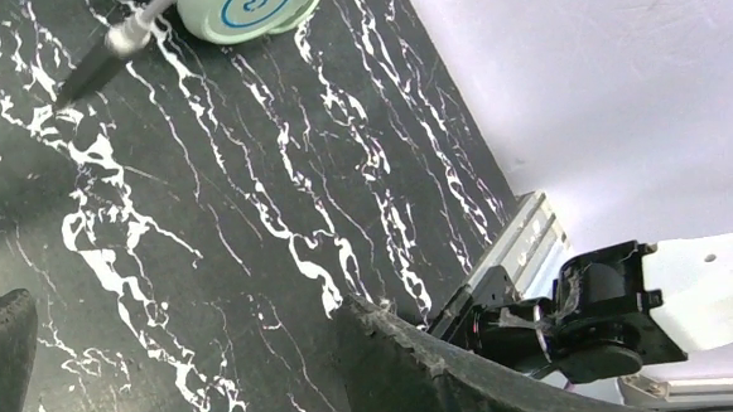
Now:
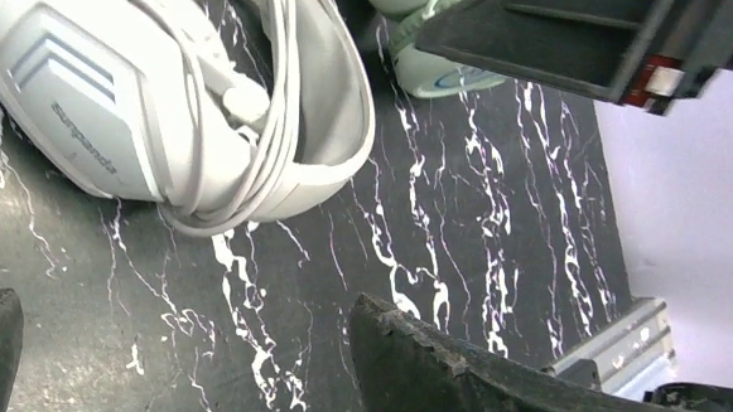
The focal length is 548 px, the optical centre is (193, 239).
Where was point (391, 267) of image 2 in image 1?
[288, 239]
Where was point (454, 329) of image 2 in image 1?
[367, 279]
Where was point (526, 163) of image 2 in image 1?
[385, 102]
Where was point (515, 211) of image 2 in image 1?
[388, 150]
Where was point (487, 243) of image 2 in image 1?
[373, 188]
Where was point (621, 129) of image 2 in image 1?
[458, 46]
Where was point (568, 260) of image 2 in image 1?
[450, 180]
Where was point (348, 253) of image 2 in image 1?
[241, 239]
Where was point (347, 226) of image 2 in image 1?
[231, 212]
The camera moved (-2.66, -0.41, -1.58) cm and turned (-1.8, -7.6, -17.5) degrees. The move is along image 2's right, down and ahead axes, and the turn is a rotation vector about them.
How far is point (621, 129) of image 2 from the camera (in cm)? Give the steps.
Same point in image 1: (458, 46)
Lens distortion: too large to triangulate
Depth by eye ~ 60.2 cm
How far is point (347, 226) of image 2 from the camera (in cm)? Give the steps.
Same point in image 1: (231, 212)
Lens distortion: small
Without the rotation = (231, 212) rotated by (1.8, 7.6, 17.5) degrees = (313, 218)
Parallax in x = 313 - 347 = -34 px
Pixels from centre = 313 - 193 = 120 px
Depth = (focal length * move right - pixels from centre * move ahead) / parallax = (548 * (-2.66) - 120 * (-1.58)) / (-34) = (-1457.68 - (-189.6)) / (-34) = -1268.08 / (-34) = 37.3 cm
